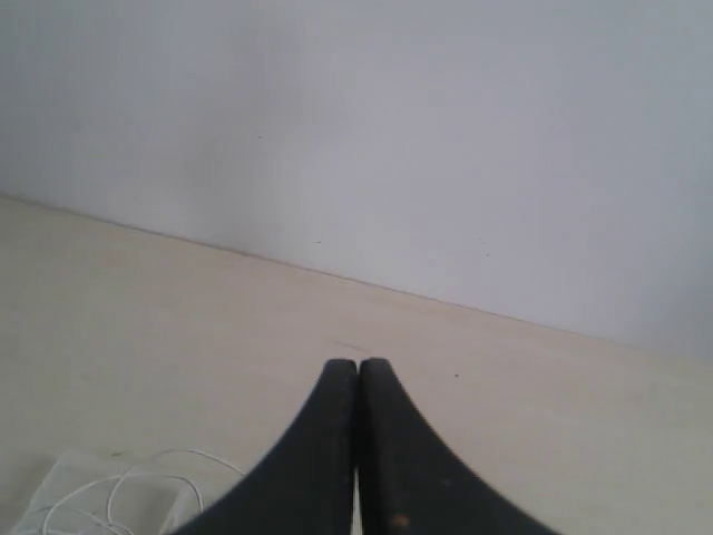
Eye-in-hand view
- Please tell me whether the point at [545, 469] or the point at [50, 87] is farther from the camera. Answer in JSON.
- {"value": "point at [50, 87]"}
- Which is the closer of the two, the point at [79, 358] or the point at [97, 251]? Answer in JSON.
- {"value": "point at [79, 358]"}
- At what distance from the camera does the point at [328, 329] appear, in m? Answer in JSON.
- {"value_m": 0.626}
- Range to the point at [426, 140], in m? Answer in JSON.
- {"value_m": 0.632}
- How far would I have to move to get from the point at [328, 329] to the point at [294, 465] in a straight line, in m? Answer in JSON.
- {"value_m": 0.554}
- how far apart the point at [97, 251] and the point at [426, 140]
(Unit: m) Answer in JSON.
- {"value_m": 0.418}
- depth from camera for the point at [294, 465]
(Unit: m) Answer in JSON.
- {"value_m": 0.076}
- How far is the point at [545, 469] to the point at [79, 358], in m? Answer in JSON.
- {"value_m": 0.438}
